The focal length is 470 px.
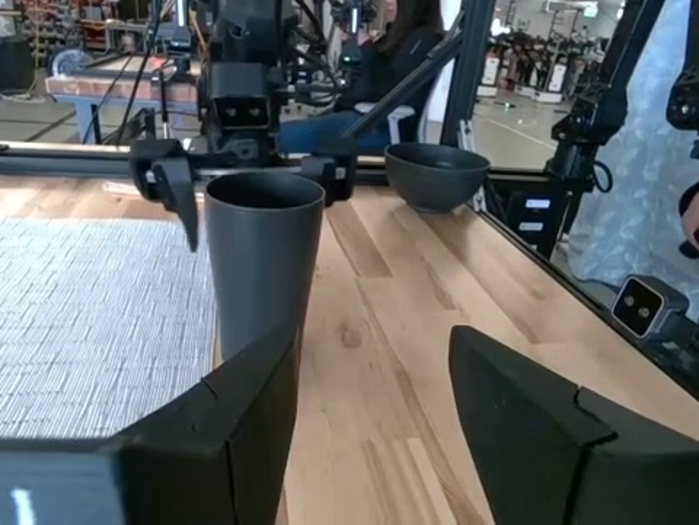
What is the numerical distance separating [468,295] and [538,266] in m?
0.146

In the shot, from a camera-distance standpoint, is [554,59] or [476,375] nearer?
[476,375]

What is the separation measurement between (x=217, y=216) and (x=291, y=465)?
157 mm

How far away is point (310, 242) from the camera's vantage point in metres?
0.310

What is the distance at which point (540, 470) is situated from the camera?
2.75 inches

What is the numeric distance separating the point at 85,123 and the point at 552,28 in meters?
3.906

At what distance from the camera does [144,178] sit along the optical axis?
15.29 inches

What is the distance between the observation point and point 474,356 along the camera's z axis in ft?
0.302

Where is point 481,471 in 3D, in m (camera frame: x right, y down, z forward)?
(0.025, 0.040, 0.090)

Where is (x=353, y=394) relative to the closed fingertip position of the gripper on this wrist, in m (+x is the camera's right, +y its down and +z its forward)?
(-0.006, 0.076, 0.234)

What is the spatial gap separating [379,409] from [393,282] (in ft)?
0.637

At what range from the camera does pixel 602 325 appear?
470mm

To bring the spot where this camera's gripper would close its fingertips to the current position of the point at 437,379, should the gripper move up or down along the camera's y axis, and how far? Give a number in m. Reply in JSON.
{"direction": "down", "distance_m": 0.072}

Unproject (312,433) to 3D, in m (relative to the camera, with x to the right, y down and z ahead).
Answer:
(-0.024, 0.111, 0.305)

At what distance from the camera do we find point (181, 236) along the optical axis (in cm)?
54.8

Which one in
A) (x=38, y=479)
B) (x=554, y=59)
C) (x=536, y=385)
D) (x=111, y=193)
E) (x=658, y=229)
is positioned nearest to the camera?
(x=38, y=479)

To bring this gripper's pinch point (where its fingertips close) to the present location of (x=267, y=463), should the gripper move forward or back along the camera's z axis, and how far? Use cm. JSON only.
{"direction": "back", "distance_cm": 3.6}

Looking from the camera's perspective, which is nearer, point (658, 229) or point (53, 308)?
point (53, 308)

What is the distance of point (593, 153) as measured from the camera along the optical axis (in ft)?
2.865

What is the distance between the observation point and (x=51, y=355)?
0.343 meters

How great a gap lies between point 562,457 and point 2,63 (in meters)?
5.619

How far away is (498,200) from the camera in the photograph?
813 mm

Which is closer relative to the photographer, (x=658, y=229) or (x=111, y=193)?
(x=111, y=193)

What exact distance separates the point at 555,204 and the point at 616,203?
185.1cm

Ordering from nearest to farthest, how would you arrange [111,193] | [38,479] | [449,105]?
[38,479], [111,193], [449,105]

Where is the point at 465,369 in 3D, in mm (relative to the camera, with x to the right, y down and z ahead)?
(24, 22, 97)

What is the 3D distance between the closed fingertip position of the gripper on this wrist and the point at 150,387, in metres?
0.270
